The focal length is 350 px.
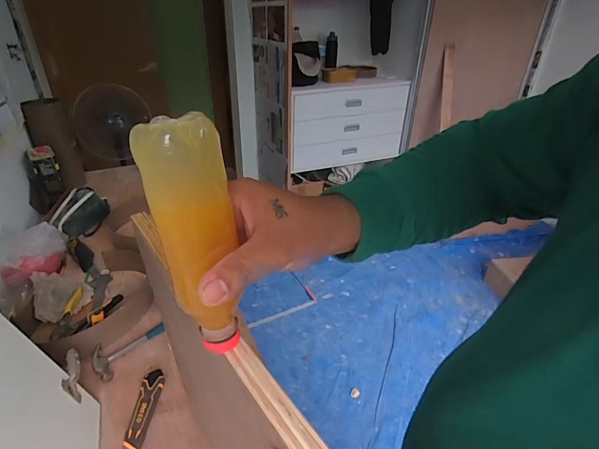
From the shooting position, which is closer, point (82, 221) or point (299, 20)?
point (82, 221)

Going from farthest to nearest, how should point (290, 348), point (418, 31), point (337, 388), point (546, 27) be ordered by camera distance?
point (546, 27) > point (418, 31) > point (290, 348) > point (337, 388)

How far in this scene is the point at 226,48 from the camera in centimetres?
198.2

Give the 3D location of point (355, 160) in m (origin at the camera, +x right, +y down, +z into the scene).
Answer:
(0.347, -0.401, 2.265)

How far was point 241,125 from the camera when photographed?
260.3cm

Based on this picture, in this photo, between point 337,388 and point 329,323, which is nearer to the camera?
point 337,388

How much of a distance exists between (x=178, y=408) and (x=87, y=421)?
16.5 centimetres

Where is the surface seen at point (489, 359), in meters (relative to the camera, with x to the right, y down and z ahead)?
(0.129, 0.093, 0.254)

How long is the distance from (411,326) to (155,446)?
133.4 centimetres

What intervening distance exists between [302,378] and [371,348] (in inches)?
14.58

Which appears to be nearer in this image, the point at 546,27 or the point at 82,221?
the point at 82,221

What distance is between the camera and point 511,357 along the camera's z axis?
23.6cm

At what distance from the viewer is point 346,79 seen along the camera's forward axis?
83.73 inches

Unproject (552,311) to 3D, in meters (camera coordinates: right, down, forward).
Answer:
(0.144, 0.050, 0.216)

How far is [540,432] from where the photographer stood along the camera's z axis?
0.697ft

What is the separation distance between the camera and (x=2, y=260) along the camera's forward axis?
979 mm

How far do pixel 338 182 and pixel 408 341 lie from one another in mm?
1060

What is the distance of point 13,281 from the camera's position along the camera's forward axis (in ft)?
3.101

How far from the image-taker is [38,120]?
4.665 ft

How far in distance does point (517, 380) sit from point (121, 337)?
86.6cm

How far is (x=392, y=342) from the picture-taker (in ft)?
5.440

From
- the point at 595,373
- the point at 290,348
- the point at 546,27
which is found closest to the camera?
the point at 595,373

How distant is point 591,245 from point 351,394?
1387 millimetres
